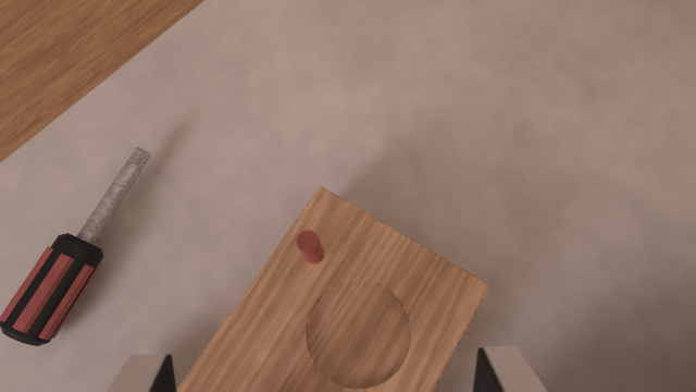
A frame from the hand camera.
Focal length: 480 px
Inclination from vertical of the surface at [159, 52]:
90 deg
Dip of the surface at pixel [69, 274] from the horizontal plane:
53 deg
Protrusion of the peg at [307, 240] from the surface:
2 cm
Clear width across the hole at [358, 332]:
5 cm
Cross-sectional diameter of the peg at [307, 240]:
1 cm
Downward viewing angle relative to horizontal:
68 deg
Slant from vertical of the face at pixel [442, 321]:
90 deg
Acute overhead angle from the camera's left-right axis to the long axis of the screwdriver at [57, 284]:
66 deg
